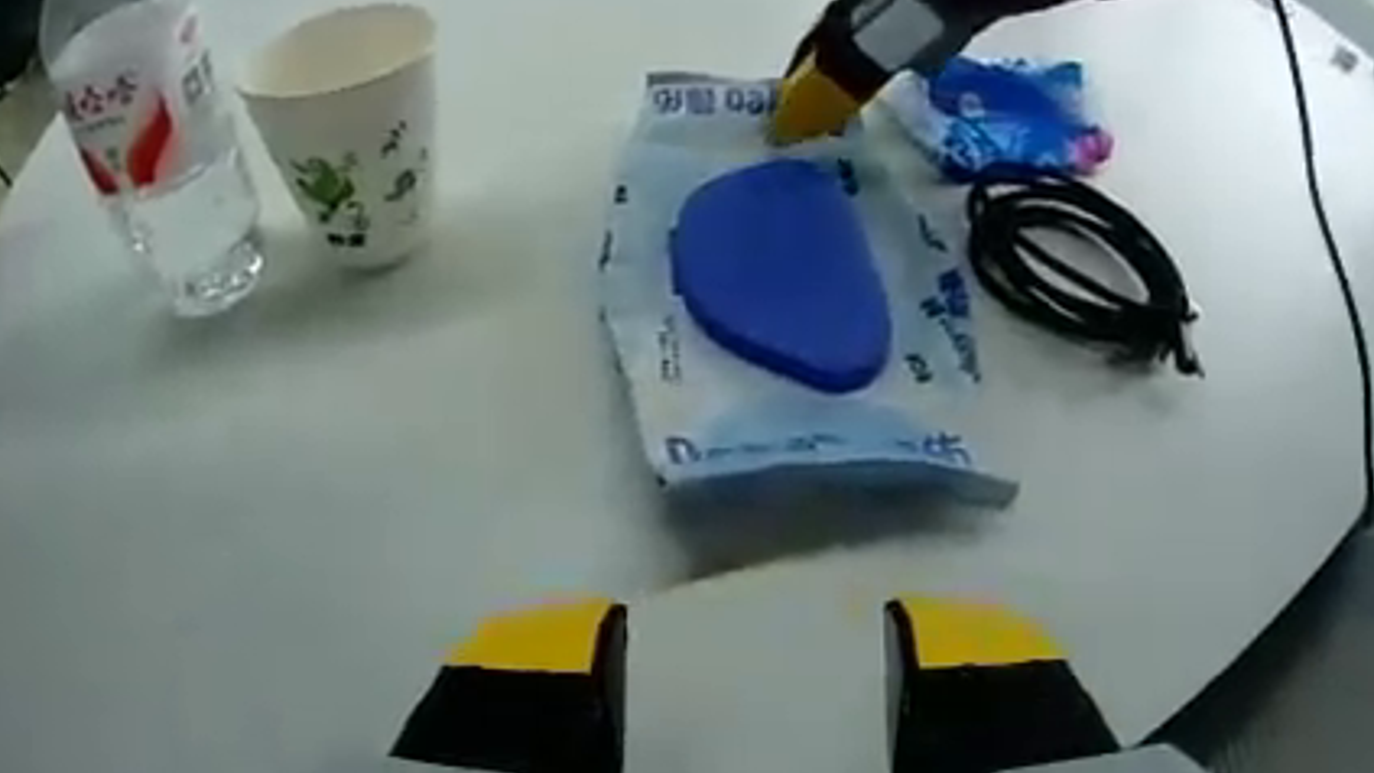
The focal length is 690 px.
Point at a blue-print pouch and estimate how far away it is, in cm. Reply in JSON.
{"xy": [803, 440], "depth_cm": 18.3}
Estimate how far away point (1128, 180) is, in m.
0.352
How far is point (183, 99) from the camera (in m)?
0.150
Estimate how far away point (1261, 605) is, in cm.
17.9
